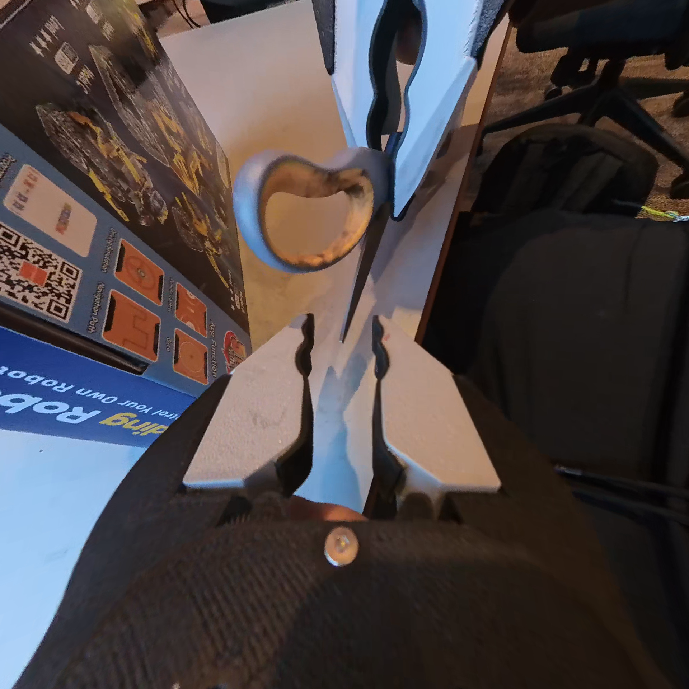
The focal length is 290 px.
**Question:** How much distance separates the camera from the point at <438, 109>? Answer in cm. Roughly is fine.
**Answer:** 12

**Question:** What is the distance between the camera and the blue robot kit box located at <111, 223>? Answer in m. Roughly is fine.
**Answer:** 0.12

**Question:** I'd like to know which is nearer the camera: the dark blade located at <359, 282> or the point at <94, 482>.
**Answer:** dark blade located at <359, 282>

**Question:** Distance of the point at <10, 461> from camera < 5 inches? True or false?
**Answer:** False.

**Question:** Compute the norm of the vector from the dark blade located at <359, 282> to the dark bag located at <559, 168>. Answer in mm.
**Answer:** 637

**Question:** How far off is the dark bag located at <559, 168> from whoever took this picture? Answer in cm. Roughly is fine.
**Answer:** 55

